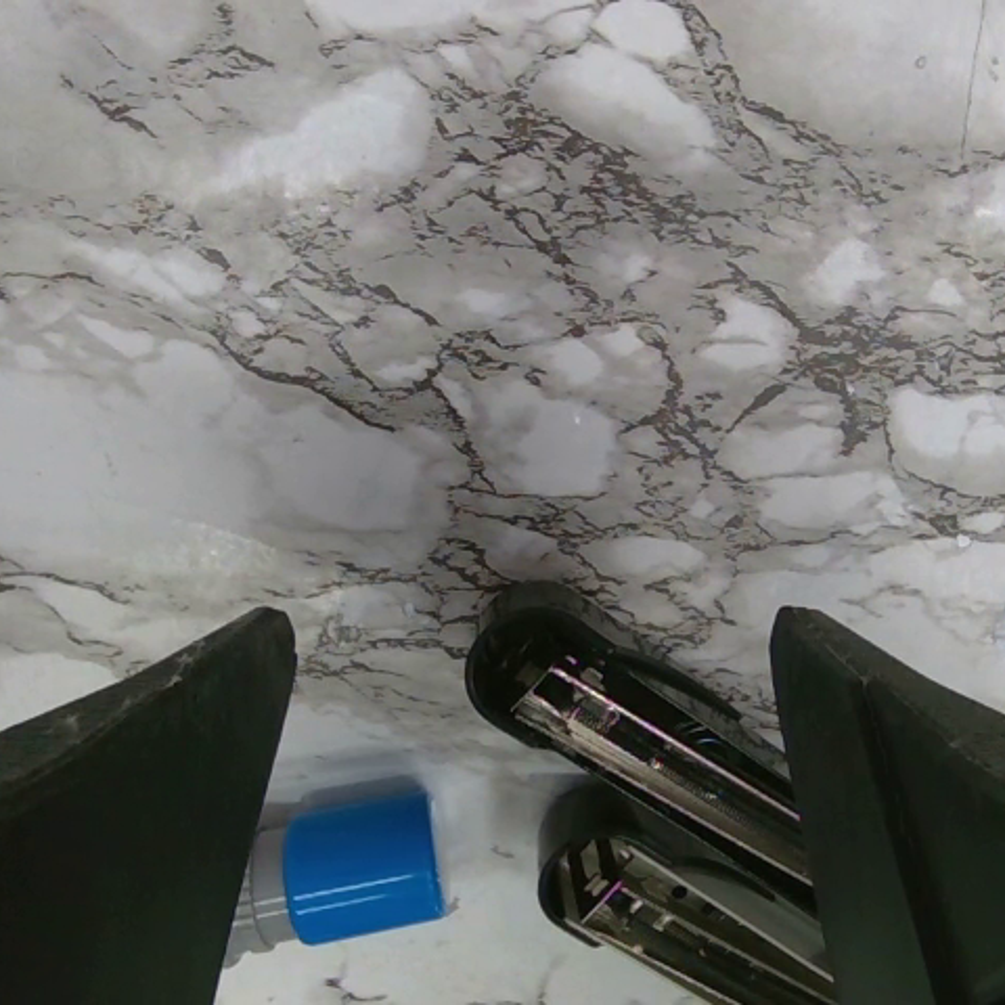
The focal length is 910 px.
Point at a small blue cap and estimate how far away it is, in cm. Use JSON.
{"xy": [359, 849], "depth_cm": 19.0}
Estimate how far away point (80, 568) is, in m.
0.184
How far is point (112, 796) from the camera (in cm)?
8.8
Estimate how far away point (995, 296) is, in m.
0.193
